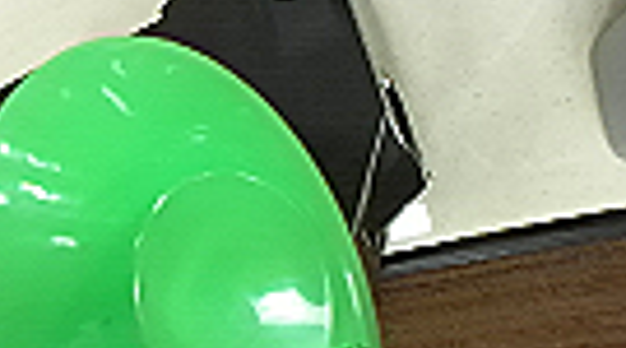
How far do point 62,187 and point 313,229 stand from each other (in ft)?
0.367

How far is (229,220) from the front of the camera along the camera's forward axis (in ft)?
0.567

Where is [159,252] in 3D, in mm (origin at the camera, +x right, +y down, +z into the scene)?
(-69, 35, 184)

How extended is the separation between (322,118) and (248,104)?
291 mm

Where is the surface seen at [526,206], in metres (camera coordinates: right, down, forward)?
(0.336, 0.052, 0.680)

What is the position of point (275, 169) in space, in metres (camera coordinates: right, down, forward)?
(-0.014, -0.002, 0.161)

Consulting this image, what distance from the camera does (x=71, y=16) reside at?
0.910 meters

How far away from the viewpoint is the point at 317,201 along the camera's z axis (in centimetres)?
14.3

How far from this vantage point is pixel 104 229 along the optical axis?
182 mm

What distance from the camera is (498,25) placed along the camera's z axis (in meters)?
0.700

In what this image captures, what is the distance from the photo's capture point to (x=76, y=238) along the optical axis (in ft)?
0.591

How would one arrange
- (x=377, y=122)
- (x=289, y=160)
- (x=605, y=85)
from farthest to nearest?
(x=605, y=85), (x=377, y=122), (x=289, y=160)

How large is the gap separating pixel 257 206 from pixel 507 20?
67.7 centimetres

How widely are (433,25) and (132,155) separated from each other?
2.162 ft

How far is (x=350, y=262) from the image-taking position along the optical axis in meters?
0.137

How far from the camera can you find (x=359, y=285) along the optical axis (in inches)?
5.49

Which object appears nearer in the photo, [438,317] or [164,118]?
[164,118]

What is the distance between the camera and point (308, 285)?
16.4 cm

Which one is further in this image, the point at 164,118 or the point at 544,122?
the point at 544,122

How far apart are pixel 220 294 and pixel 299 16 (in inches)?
14.49

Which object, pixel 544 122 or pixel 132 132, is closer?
pixel 132 132

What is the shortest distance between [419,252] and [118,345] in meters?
0.649

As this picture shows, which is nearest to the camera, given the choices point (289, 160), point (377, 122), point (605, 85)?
point (289, 160)
